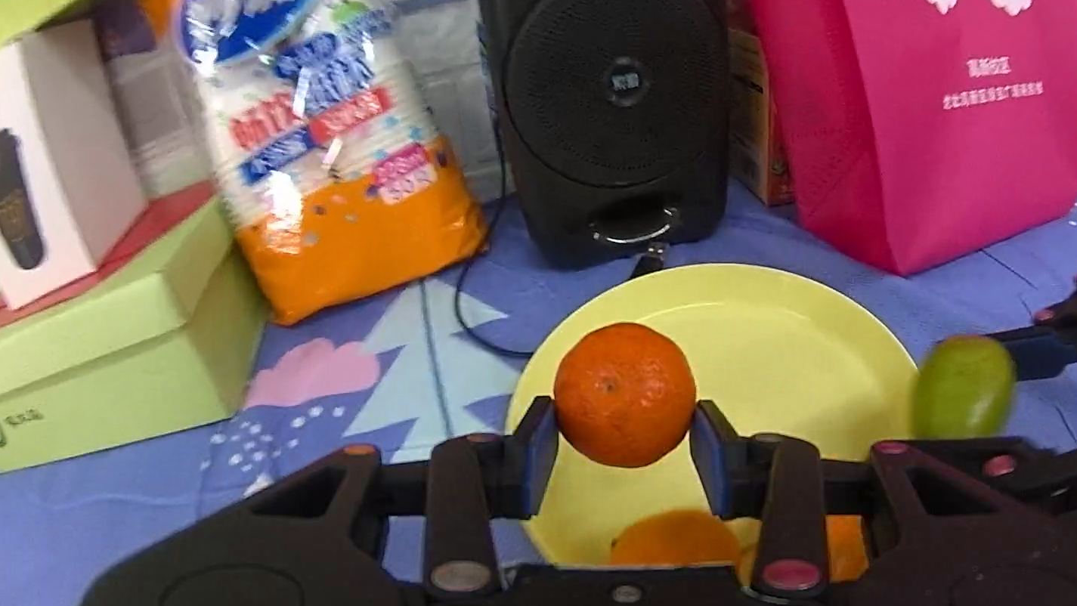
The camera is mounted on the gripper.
**Suppose the green fruit @ (966, 378) is pushed on its left side, camera view. Does it slide toward the mandarin @ (626, 384)?**
no

**Suppose the mandarin @ (626, 384) leans over sideways onto the green fruit @ (966, 378). Which side of the mandarin @ (626, 384) should be propped, left or right, camera's view?**
right

